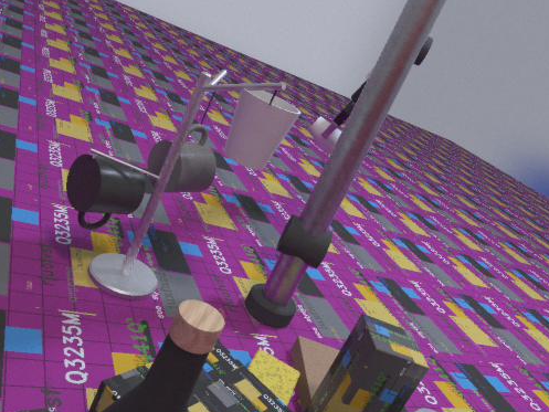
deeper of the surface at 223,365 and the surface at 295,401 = The surface at 295,401.
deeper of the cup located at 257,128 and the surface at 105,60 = The surface at 105,60.
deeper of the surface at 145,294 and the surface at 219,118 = The surface at 219,118.
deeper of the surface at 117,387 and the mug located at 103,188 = The mug located at 103,188.
